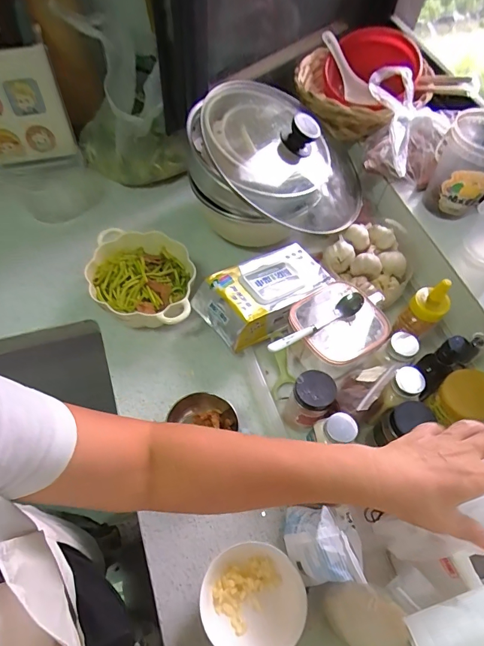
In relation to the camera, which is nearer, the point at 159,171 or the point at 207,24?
the point at 207,24

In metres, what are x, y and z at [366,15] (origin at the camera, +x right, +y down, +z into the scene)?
(0.279, -0.688, 1.017)

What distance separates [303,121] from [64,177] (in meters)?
0.538

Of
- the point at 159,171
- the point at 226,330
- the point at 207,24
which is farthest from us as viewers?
the point at 159,171

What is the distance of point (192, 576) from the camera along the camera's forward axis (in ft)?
1.568

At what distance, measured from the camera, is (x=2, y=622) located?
0.205 metres

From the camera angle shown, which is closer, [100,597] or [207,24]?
[100,597]

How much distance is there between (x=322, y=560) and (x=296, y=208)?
563 millimetres

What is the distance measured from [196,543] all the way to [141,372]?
290 millimetres

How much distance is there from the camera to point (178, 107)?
2.770 ft

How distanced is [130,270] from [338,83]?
610 millimetres

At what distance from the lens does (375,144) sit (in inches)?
32.35

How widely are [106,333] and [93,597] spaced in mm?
421

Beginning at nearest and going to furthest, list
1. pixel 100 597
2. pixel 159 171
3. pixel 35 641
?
1. pixel 35 641
2. pixel 100 597
3. pixel 159 171

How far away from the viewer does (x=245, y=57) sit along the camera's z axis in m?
0.891

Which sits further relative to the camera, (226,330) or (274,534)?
(226,330)

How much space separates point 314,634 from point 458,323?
51.2cm

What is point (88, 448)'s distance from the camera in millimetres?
262

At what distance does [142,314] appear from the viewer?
617mm

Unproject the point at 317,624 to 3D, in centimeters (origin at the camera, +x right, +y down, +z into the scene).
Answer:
(9.8, 39.6, 45.1)

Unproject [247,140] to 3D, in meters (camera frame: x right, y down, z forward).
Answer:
(0.007, -0.347, 0.820)

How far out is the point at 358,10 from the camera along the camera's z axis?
0.999 meters

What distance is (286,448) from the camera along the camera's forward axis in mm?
314
